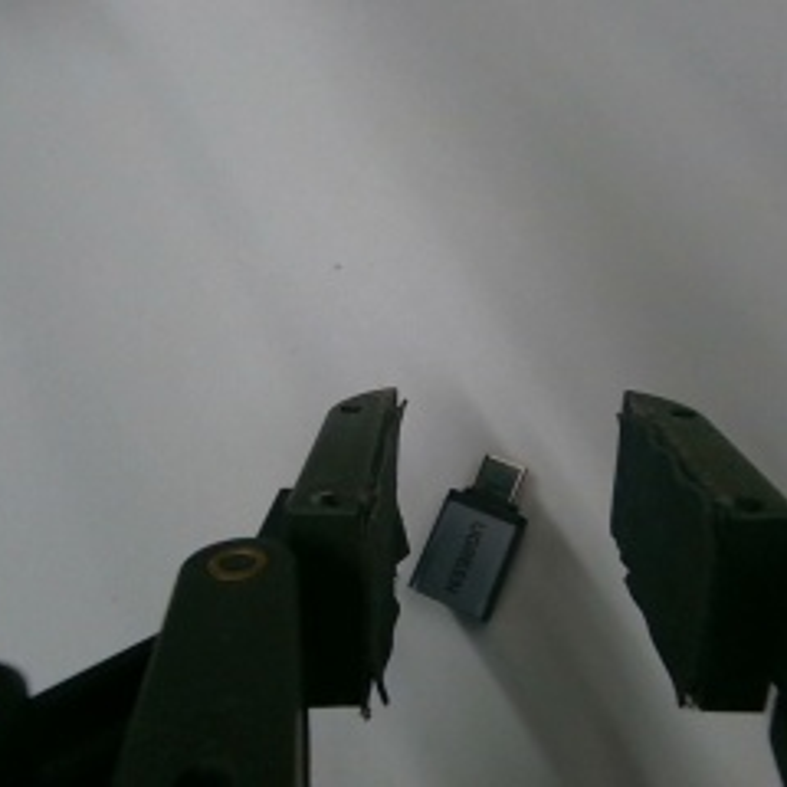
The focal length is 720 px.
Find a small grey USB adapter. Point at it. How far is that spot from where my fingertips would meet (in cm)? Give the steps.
Where the fingertips would meet: at (494, 434), depth ≈ 11.2 cm
Small grey USB adapter: at (477, 536), depth ≈ 11.9 cm
Ahead = object depth - fingertip depth = 11.9 - 11.2 = 0.7 cm
Right of the fingertips ≈ -0.2 cm
Down from the fingertips ≈ 1.7 cm
Straight-line distance = √(ahead² + right² + down²) = √(0.7² + (-0.2)² + 1.7²) = 1.8 cm
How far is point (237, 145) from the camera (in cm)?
16.0
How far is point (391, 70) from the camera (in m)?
0.162
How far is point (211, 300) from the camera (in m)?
0.147
